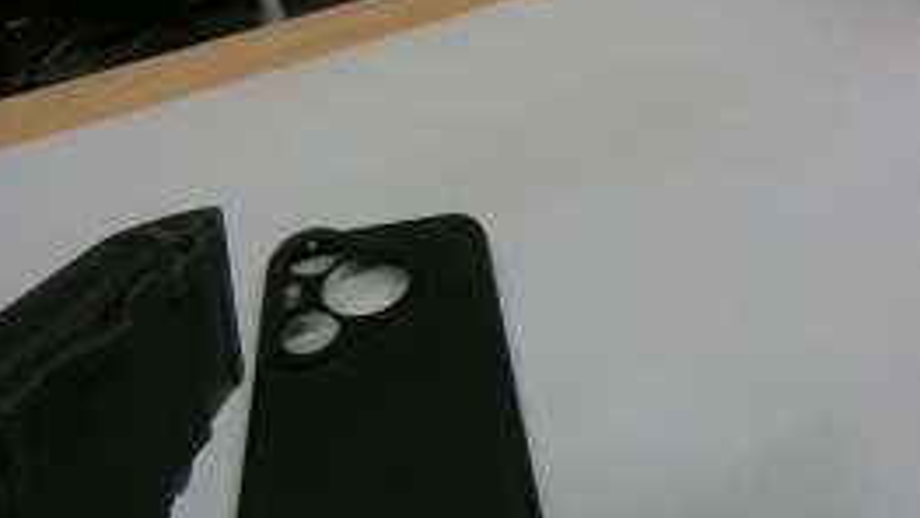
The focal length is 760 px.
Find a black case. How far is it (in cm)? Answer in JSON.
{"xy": [393, 439], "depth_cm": 20.9}
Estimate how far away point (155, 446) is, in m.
0.072
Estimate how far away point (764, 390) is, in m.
0.226
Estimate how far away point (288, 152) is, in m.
0.333
